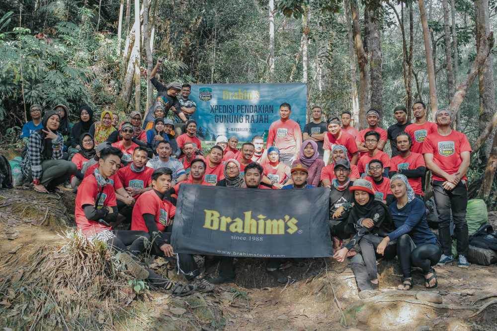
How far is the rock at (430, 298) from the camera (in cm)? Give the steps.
Edge pixels: (415, 294), (442, 299)
Actual size ~ 30.0 cm
Apparent size = sqrt((442 - 415)**2 + (299 - 294)**2) = 27 px
Focal length ~ 420 px
Distance from the camera = focal length * actual size / apparent size = 420 * 30.0 / 27 = 466.7 cm
